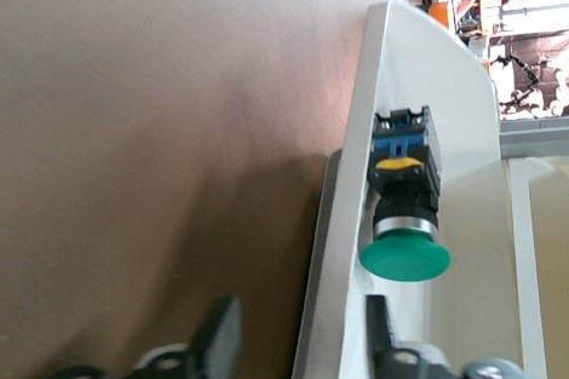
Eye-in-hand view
The distance separating the green button located at [398, 258] from the fingertips is 4.3 inches.
